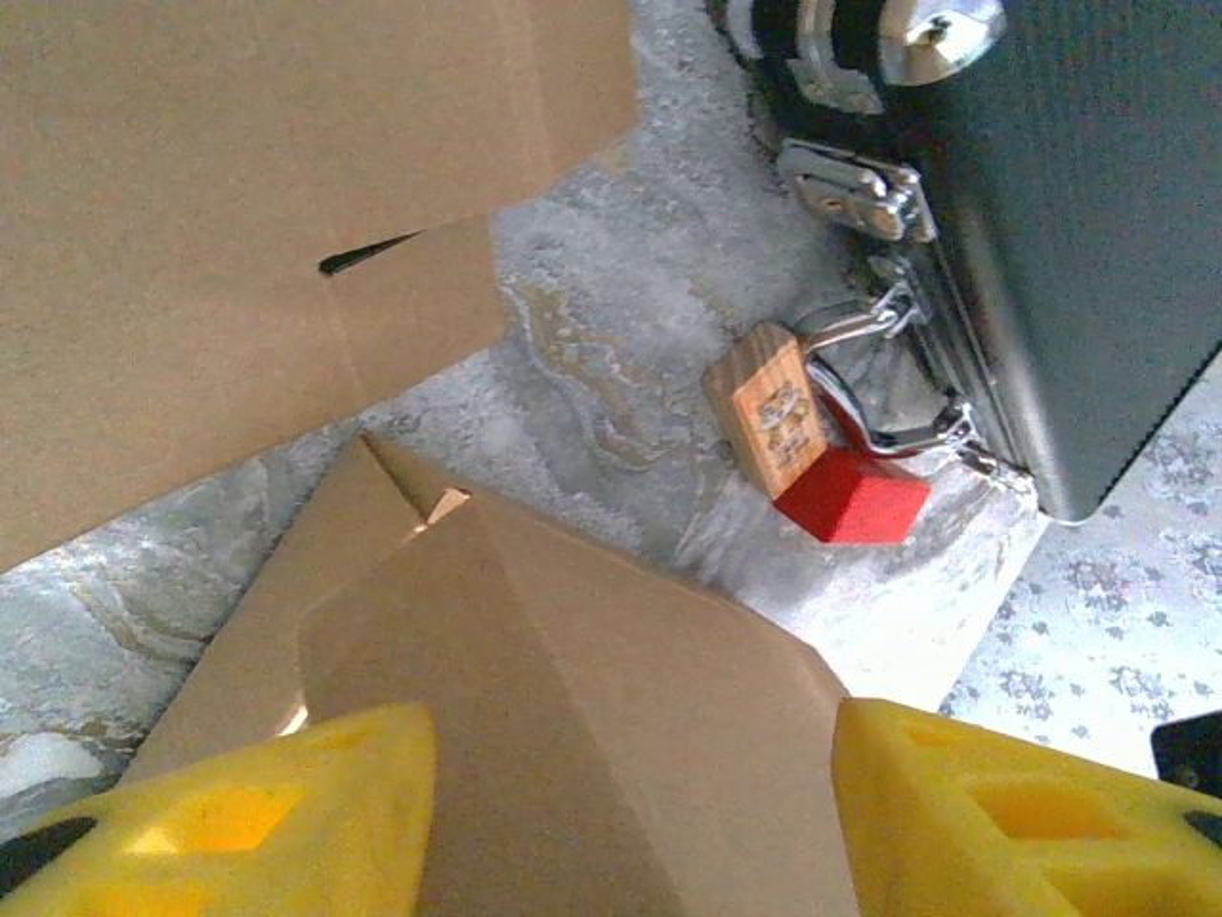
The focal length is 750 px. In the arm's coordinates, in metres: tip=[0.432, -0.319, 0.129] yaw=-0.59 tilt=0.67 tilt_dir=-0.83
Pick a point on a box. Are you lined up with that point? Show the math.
Box: at (197, 151)
Where the gripper would land if it went straight down: (339, 412)
Error right in the picture ≈ -0.013 m
Error up in the picture ≈ 0.056 m
Picture right, in the arm's axes = (cos(yaw), sin(yaw)) = (cos(-0.59), sin(-0.59)) = (0.831, -0.556)
Picture up, in the arm's axes = (-sin(yaw), cos(yaw)) = (0.556, 0.831)
Move = error right × picture right + error up × picture up = -0.013 × (0.831, -0.556) + 0.056 × (0.556, 0.831) = (0.020, 0.054) m
Target = tip + move = (0.432, -0.319) + (0.020, 0.054) = (0.452, -0.265) m
Length of the move = √(0.020² + 0.054²) = 0.058 m
Lined up (within 0.02 m)? 0.058 ≥ 0.02, so no
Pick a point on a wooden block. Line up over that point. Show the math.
Wooden block: at (757, 386)
Where the gripper would land if it went straight down: (339, 412)
Error right in the picture ≈ 0.120 m
Error up in the picture ≈ -0.030 m, after correcting for the viewing angle (in raw pixels, the point is above the landing spot)
Picture right, in the arm's axes = (cos(yaw), sin(yaw)) = (cos(-0.59), sin(-0.59)) = (0.831, -0.556)
Picture up, in the arm's axes = (-sin(yaw), cos(yaw)) = (0.556, 0.831)
Move = error right × picture right + error up × picture up = 0.120 × (0.831, -0.556) + (-0.030) × (0.556, 0.831) = (0.083, -0.092) m
Target = tip + move = (0.432, -0.319) + (0.083, -0.092) = (0.515, -0.411) m
Length of the move = √(0.083² + (-0.092)²) = 0.124 m
Lined up before moving (within 0.02 m)? 0.124 ≥ 0.02, so no
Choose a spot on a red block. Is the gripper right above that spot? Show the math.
Red block: at (854, 497)
Where the gripper would land if it went straight down: (339, 412)
Error right in the picture ≈ 0.163 m
Error up in the picture ≈ -0.085 m
Picture right, in the arm's axes = (cos(yaw), sin(yaw)) = (cos(-0.59), sin(-0.59)) = (0.831, -0.556)
Picture up, in the arm's axes = (-sin(yaw), cos(yaw)) = (0.556, 0.831)
Move = error right × picture right + error up × picture up = 0.163 × (0.831, -0.556) + (-0.085) × (0.556, 0.831) = (0.088, -0.161) m
Target = tip + move = (0.432, -0.319) + (0.088, -0.161) = (0.520, -0.480) m
Length of the move = √(0.088² + (-0.161)²) = 0.183 m
Lined up (within 0.02 m)? 0.183 ≥ 0.02, so no
